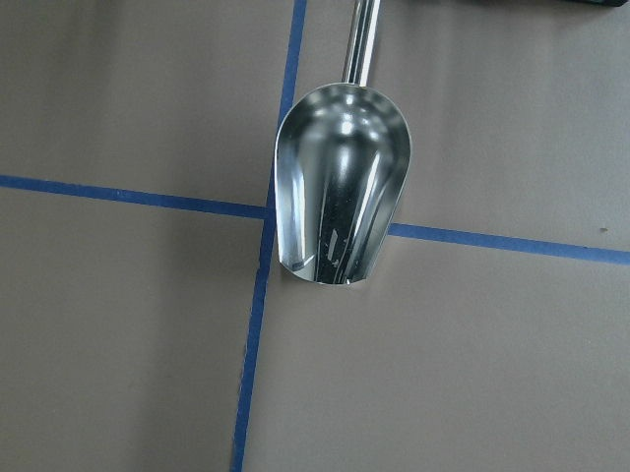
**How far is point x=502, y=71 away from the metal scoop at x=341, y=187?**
16.4 cm

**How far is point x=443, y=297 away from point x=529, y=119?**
15.6 cm

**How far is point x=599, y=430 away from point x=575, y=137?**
22.6 cm

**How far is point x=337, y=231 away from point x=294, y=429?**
15.8 cm

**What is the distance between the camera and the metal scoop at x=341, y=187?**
33.4 cm

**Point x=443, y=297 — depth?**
35.5 cm

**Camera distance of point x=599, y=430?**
34.3 cm

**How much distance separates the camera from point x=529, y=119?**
35.9 cm

